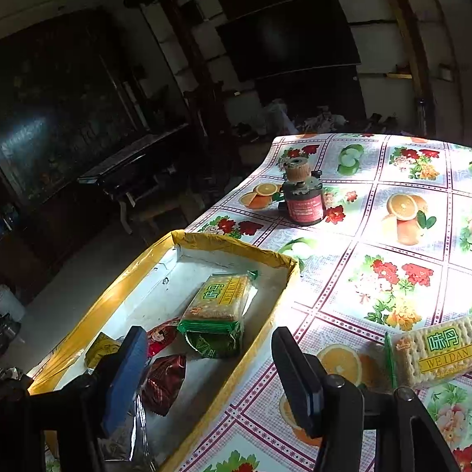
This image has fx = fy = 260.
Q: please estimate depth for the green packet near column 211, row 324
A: 0.212 metres
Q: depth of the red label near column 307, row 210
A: 0.318 metres
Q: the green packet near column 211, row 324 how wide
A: 0.051 metres
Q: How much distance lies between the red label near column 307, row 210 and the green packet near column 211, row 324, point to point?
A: 0.207 metres
